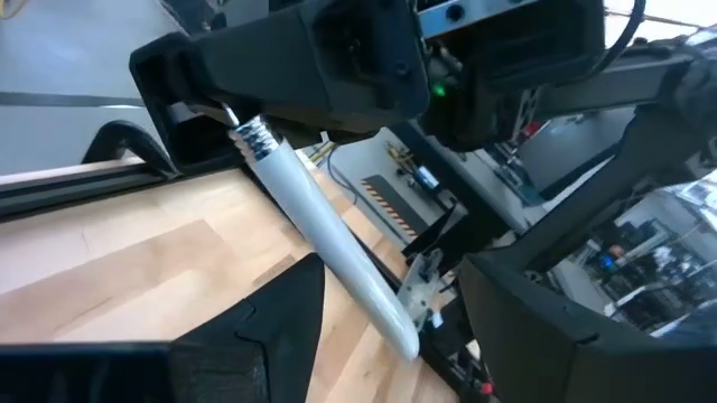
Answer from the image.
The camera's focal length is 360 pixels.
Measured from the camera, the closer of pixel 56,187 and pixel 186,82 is pixel 186,82.
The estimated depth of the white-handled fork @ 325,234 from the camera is 3.6 in.
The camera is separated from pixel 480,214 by 32.7 in.
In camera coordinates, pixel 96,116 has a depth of 62.5 in.
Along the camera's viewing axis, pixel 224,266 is 14.3 in out.
